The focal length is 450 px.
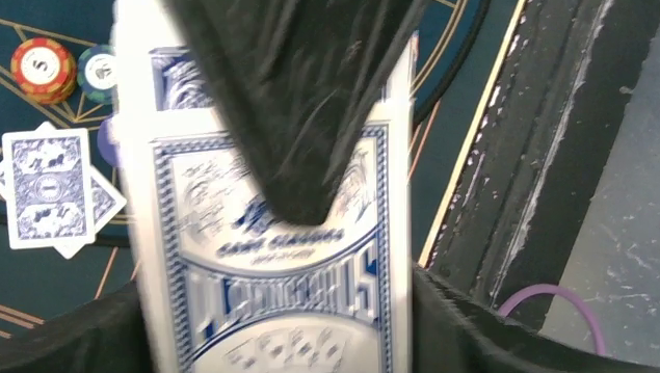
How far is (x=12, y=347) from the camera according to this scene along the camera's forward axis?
73mm

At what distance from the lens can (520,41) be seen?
375 millimetres

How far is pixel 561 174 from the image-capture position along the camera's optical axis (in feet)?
1.230

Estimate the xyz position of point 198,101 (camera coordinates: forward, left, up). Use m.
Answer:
(0.085, 0.025, 0.016)

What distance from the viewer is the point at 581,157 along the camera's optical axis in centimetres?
37.7

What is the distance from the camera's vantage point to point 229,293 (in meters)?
0.091

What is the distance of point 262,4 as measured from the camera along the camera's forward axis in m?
0.078

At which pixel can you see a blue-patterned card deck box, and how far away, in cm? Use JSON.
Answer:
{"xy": [272, 302], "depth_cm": 9.2}

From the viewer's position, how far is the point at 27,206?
330 millimetres

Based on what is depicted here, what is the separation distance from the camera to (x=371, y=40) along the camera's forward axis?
0.085 m

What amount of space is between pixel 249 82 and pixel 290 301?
0.045m

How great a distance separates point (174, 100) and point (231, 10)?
2.0 centimetres

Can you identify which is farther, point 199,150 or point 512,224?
point 512,224

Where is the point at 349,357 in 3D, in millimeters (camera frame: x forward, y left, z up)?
(95, -4, -37)

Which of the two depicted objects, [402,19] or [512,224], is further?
[512,224]

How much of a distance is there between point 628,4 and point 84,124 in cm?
45.3

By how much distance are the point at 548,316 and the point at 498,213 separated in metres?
0.095
